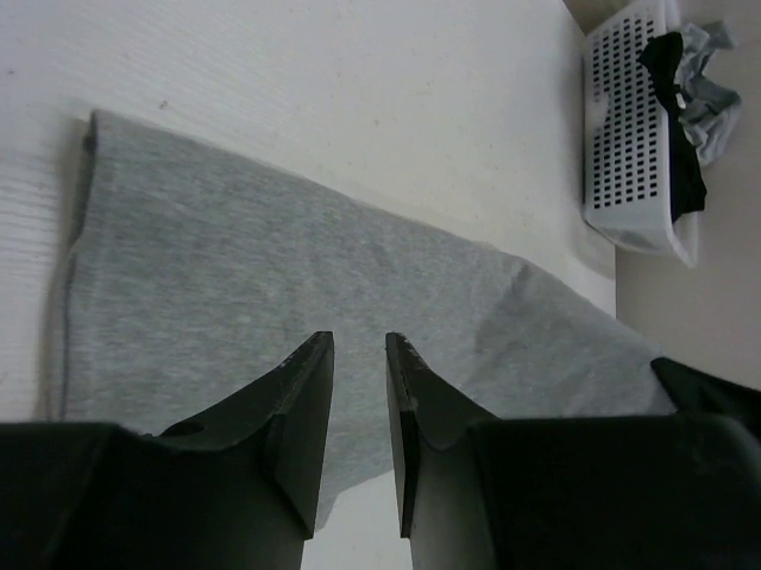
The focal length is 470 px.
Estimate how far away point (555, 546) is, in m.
0.029
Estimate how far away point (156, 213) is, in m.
0.202
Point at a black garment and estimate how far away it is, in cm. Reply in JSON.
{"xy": [661, 56], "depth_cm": 52.3}
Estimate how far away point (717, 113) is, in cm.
67.5
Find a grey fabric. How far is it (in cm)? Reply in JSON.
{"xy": [709, 115], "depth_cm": 67.7}
